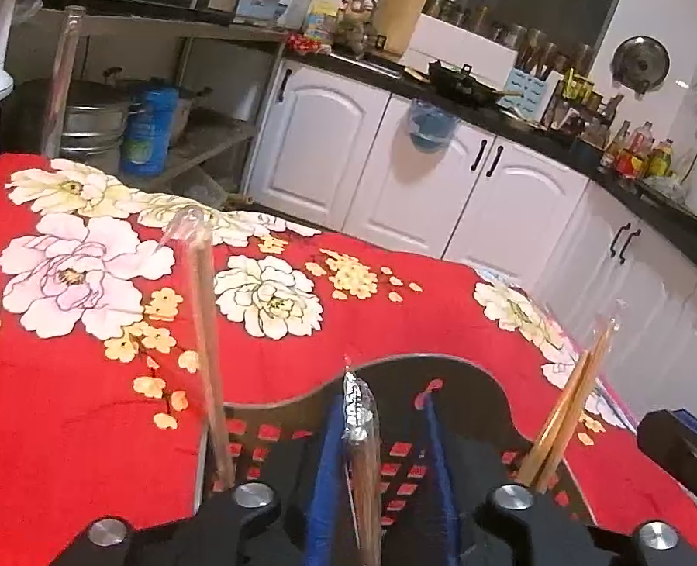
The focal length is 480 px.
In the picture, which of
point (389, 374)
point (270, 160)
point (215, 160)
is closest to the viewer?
point (389, 374)

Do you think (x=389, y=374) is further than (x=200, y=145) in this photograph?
No

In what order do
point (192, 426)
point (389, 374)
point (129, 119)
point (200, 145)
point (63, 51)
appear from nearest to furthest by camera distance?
point (389, 374) < point (192, 426) < point (63, 51) < point (129, 119) < point (200, 145)

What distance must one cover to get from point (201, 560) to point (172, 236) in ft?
1.39

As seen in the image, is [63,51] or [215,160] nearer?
[63,51]

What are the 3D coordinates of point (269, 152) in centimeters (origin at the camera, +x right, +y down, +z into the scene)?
(-30.1, -49.0, 174.2)

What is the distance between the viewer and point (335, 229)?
1.87m

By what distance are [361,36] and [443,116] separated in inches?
23.75

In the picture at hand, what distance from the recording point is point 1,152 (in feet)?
1.98

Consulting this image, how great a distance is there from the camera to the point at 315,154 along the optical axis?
5.672ft

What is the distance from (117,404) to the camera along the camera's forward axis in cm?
29.0

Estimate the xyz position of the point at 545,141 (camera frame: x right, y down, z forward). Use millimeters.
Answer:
(717, -526, 1603)

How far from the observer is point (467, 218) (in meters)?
1.76

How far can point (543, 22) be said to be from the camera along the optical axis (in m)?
1.91

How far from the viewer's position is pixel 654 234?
3.781ft

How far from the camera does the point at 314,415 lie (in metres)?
0.19

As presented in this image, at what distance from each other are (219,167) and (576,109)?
5.158ft

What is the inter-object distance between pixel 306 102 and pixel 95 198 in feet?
4.28

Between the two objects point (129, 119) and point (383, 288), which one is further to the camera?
point (129, 119)

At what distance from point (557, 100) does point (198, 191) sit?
1.63 metres

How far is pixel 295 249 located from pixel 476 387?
1.157ft

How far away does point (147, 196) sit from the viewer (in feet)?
1.75

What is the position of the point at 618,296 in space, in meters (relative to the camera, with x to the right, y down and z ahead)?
(0.796, 0.037, 1.257)
